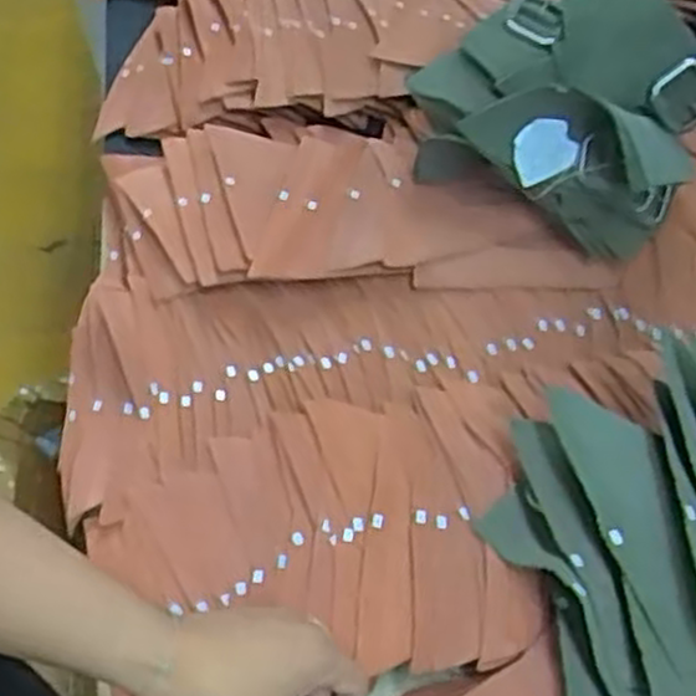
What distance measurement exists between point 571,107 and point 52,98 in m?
1.47

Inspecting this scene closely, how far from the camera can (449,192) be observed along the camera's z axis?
28.16 inches

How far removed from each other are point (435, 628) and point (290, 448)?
0.14m

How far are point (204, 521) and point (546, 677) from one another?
0.23m

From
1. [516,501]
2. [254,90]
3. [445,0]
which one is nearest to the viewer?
[516,501]

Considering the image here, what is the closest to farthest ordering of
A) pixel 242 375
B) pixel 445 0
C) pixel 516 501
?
pixel 516 501, pixel 242 375, pixel 445 0

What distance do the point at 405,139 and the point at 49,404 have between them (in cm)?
82.7

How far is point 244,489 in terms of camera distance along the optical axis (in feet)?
2.01

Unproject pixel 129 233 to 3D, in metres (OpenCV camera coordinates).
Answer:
(-0.166, -0.087, 0.724)

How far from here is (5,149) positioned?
1914mm

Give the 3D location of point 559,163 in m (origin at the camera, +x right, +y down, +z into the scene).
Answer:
(0.146, -0.128, 0.666)

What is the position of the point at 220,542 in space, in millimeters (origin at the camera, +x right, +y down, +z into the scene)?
(-79, 121, 600)

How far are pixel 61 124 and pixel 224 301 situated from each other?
132.0 cm

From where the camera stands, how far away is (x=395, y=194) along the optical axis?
2.319ft

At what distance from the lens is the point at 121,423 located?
2.174ft

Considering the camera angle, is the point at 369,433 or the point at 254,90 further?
the point at 254,90

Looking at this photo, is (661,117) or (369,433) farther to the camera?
(661,117)

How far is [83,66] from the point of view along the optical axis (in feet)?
6.03

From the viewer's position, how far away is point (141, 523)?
62.0cm

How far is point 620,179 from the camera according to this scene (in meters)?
0.66

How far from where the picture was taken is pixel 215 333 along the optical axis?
0.66 metres

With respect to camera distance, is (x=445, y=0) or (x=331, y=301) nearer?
(x=331, y=301)

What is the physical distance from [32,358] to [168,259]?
1.14 m
